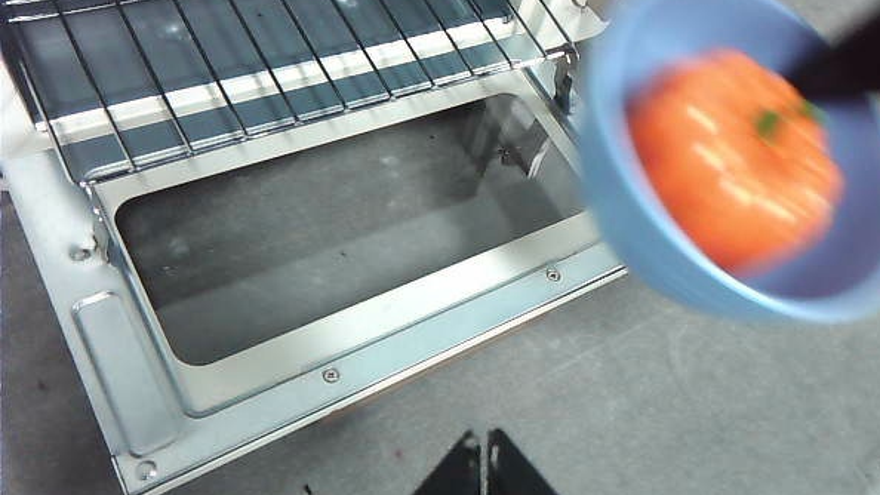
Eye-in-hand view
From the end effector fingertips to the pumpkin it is 6.5 inches.
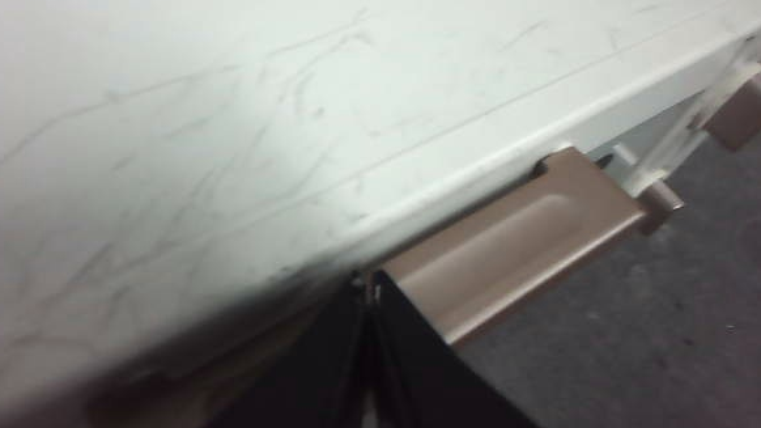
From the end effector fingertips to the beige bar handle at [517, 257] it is 1.5 inches.
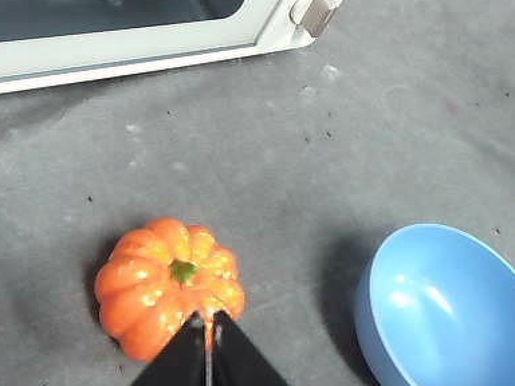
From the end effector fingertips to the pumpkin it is 8.4 inches.
